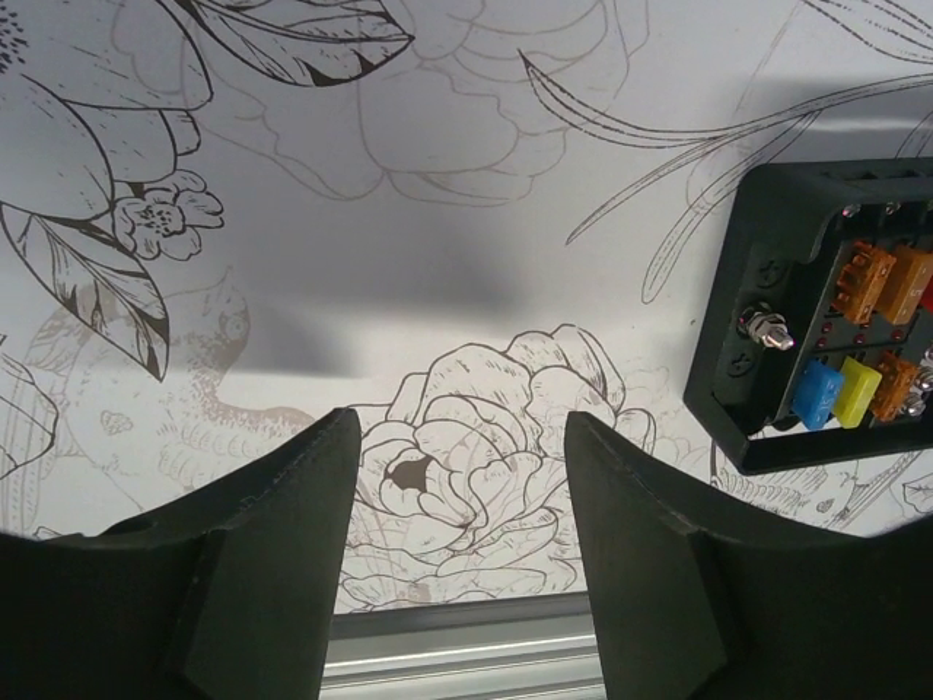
the blue fuse actual length (centimetres):
2
distance camera to the blue fuse (centimetres):
16
